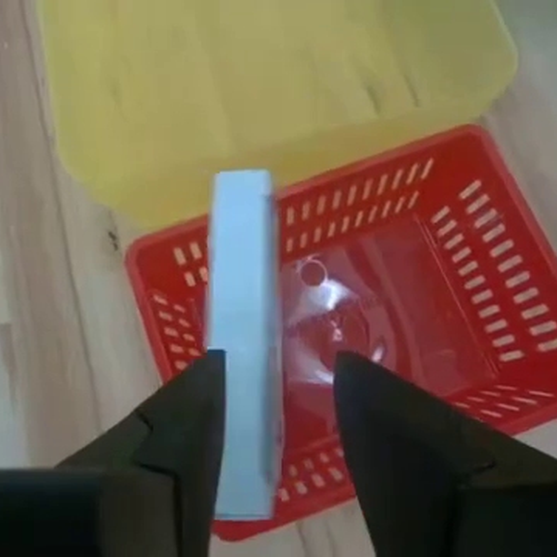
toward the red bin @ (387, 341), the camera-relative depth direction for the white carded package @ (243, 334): farther
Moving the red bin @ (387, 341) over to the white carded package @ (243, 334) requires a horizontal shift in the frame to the left.
